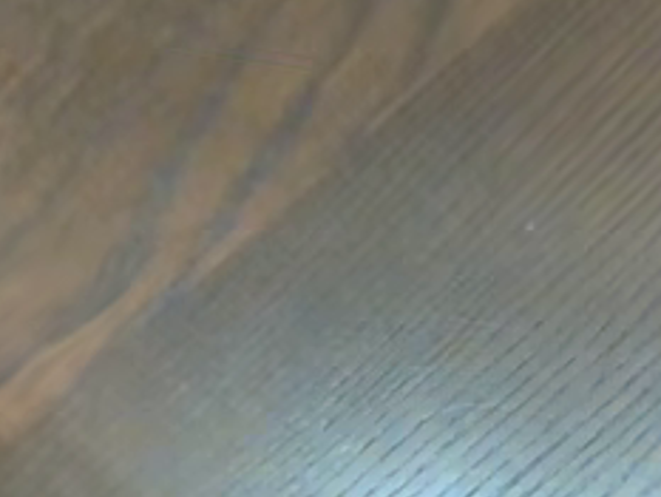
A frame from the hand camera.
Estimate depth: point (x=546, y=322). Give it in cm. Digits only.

28.6

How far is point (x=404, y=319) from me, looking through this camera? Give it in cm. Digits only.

29.0

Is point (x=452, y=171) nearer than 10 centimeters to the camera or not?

no

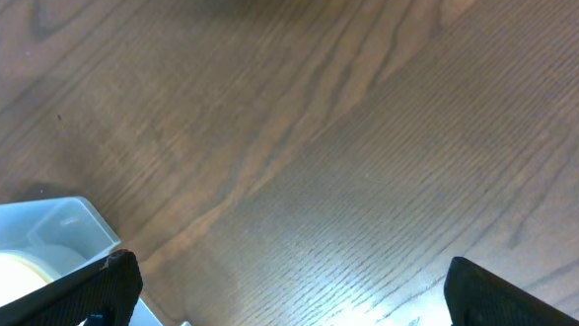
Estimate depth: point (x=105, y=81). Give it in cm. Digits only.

30.5

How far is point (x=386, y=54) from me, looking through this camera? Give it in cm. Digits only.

26.9

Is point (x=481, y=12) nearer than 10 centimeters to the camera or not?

no

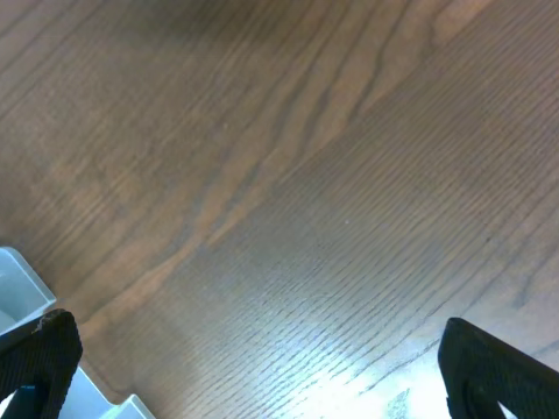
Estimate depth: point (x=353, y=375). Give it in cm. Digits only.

29.5

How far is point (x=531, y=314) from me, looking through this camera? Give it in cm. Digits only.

28.1

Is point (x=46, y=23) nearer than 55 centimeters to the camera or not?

yes

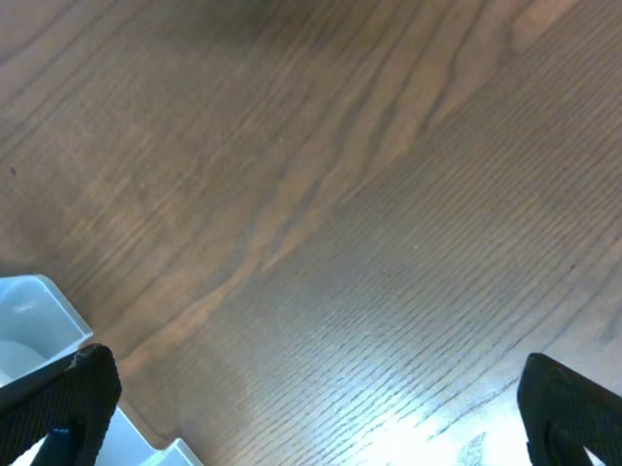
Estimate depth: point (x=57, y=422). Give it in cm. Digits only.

7.9

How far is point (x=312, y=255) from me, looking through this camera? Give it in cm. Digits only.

29.0

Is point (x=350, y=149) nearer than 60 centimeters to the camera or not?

yes

